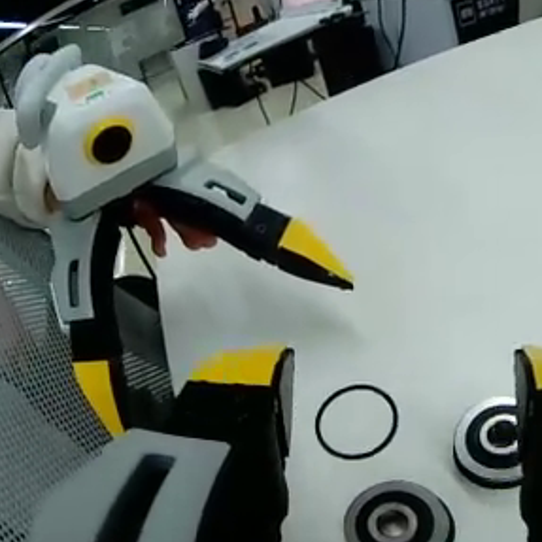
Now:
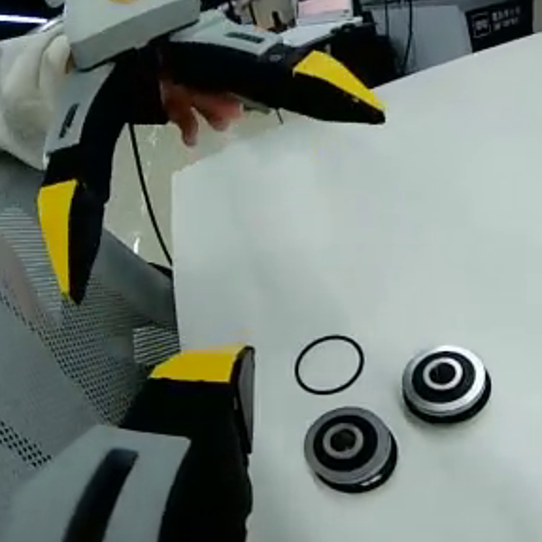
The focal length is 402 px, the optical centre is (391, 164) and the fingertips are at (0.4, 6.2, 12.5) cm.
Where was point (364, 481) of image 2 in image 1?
out of view
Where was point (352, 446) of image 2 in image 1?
[404, 530]
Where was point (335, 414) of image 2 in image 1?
[377, 491]
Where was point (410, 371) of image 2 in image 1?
[462, 431]
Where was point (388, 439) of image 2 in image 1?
[444, 516]
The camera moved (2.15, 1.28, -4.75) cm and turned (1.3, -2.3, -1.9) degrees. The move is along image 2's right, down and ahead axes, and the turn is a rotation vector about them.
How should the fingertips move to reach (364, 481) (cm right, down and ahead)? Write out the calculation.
Same point in image 1: out of view, so can't triangulate
Depth by eye ≈ 13.5 cm
Right of the camera ≈ -1.2 cm
Down from the camera ≈ 13.9 cm
From the fingertips = (right, down, depth) - fingertips = (-1.2, 13.9, 13.5) - (0.4, 6.2, 12.5) = (-1.6, 7.7, 1.0) cm
Is that point where the fingertips would close? no
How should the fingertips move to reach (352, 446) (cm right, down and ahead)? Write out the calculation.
Same point in image 1: (404, 530)
Lens distortion: too large to triangulate
Depth by eye ≈ 14.7 cm
Right of the camera ≈ -1.8 cm
Down from the camera ≈ 12.6 cm
From the fingertips = (right, down, depth) - fingertips = (-1.8, 12.6, 14.7) - (0.4, 6.2, 12.5) = (-2.2, 6.4, 2.2) cm
Is that point where the fingertips would close? no
